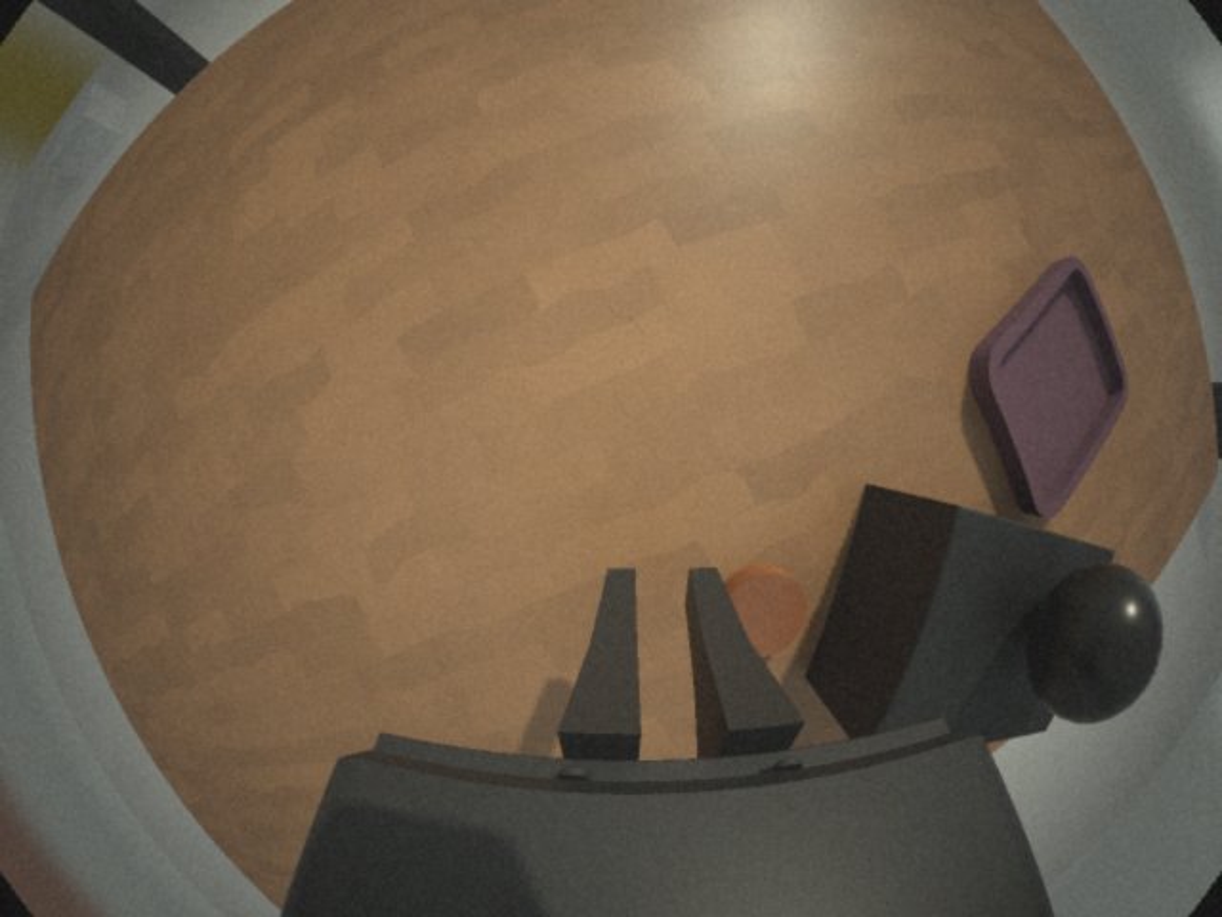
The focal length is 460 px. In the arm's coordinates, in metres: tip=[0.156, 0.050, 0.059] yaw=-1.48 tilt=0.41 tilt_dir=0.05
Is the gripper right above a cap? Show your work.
Cap: at (768, 606)
Where the gripper would land: (650, 547)
Gap right in the picture ≈ 0.040 m
Gap up in the picture ≈ -0.019 m
Picture right, in the arm's axes = (cos(yaw), sin(yaw)) = (cos(-1.48), sin(-1.48)) = (0.091, -0.996)
Picture up, in the arm's axes = (-sin(yaw), cos(yaw)) = (0.996, 0.091)
Move = gap right * picture right + gap up * picture up = 0.040 * (0.091, -0.996) + (-0.019) * (0.996, 0.091) = (-0.015, -0.042) m
Goal = tip + move = (0.156, 0.050) + (-0.015, -0.042) = (0.141, 0.008) m
Distance to move = sqrt((-0.015)^2 + (-0.042)^2) = 0.045 m
Lined up (within 0.02 m)? 0.045 >= 0.02, so no
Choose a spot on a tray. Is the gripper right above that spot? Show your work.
Tray: at (1051, 386)
Where the gripper would land: (650, 547)
Gap right in the picture ≈ 0.196 m
Gap up in the picture ≈ 0.066 m
Picture right, in the arm's axes = (cos(yaw), sin(yaw)) = (cos(-1.48), sin(-1.48)) = (0.091, -0.996)
Picture up, in the arm's axes = (-sin(yaw), cos(yaw)) = (0.996, 0.091)
Move = gap right * picture right + gap up * picture up = 0.196 * (0.091, -0.996) + 0.066 * (0.996, 0.091) = (0.084, -0.189) m
Goal = tip + move = (0.156, 0.050) + (0.084, -0.189) = (0.240, -0.139) m
Distance to move = sqrt(0.084^2 + (-0.189)^2) = 0.207 m
Lined up (within 0.02 m)? 0.207 >= 0.02, so no
